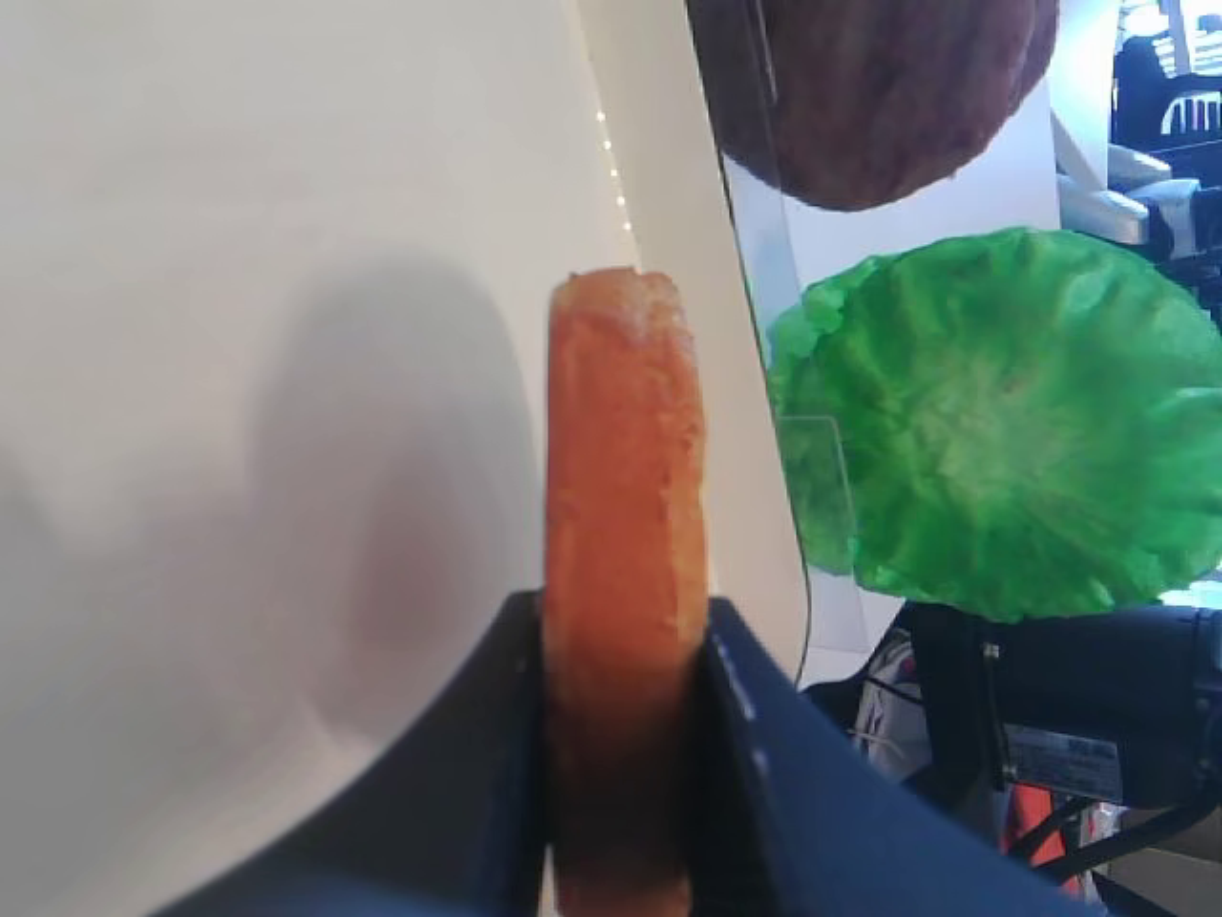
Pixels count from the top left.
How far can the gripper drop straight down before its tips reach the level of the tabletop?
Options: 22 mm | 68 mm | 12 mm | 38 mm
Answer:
68 mm
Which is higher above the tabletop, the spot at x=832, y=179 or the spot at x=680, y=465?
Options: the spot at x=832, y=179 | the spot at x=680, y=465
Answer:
the spot at x=680, y=465
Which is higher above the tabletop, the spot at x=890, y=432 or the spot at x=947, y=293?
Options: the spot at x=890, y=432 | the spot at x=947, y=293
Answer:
the spot at x=947, y=293
